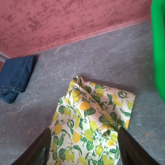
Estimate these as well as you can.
remaining end effector advance to the folded lemon-print skirt @ <90, 114>? Close to 77 mm.
I need to line up with the folded lemon-print skirt @ <90, 114>. How far sideways? From here, 16 mm right.
